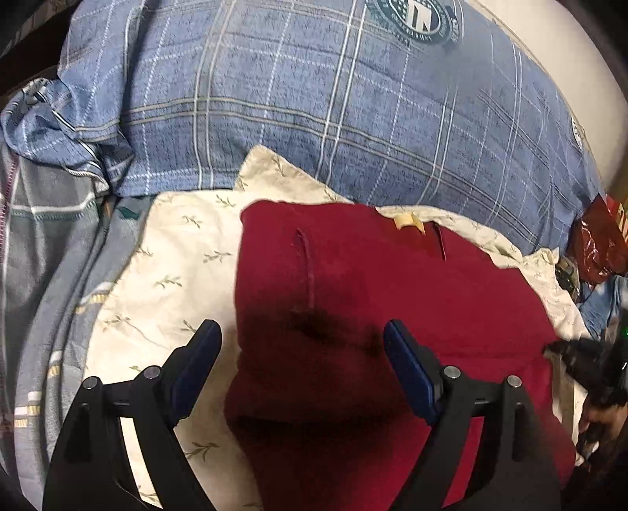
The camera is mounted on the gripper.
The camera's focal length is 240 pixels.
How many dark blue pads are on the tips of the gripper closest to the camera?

There are two dark blue pads on the tips of the nearest gripper.

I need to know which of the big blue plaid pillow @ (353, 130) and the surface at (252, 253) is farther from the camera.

the big blue plaid pillow @ (353, 130)

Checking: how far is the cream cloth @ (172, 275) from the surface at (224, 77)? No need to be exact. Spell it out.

twenty-one centimetres

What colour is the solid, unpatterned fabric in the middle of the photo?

Dark red

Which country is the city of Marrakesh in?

Marrakesh is in Morocco.

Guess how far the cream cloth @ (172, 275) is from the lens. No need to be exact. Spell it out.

sixteen centimetres

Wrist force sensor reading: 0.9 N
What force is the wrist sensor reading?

The wrist force sensor is reading 0.9 N.

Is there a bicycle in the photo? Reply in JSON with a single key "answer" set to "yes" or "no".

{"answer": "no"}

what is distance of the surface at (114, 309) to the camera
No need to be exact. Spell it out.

fourteen centimetres

